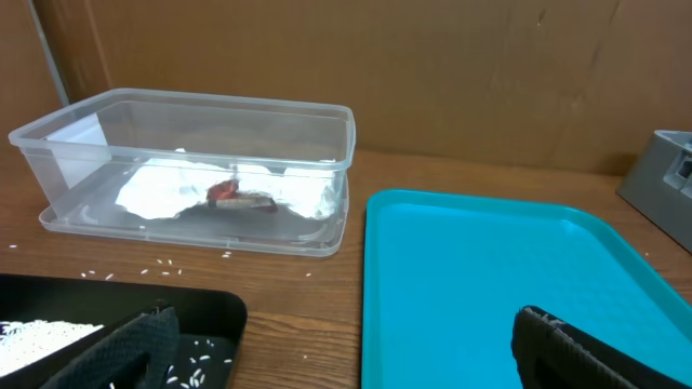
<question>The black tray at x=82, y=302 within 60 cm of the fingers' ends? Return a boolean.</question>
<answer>true</answer>
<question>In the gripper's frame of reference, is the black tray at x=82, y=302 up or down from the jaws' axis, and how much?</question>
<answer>11.4 cm down</answer>
